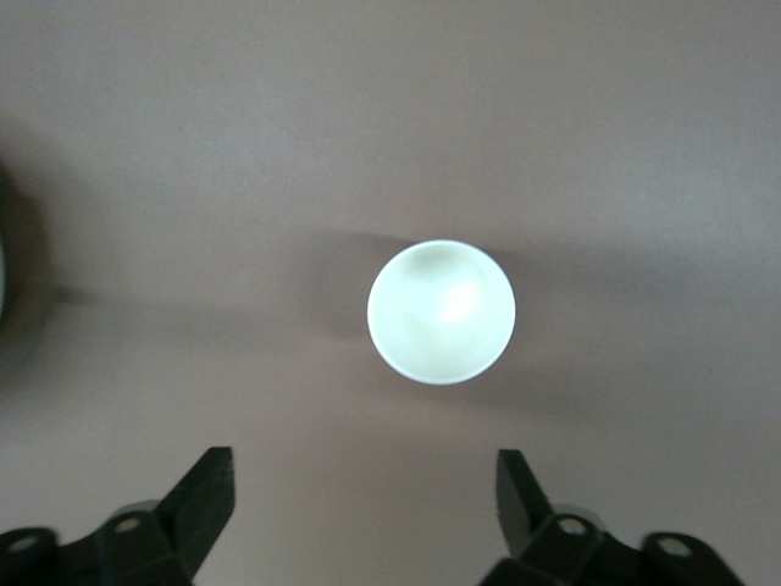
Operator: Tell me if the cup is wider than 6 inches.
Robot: nope
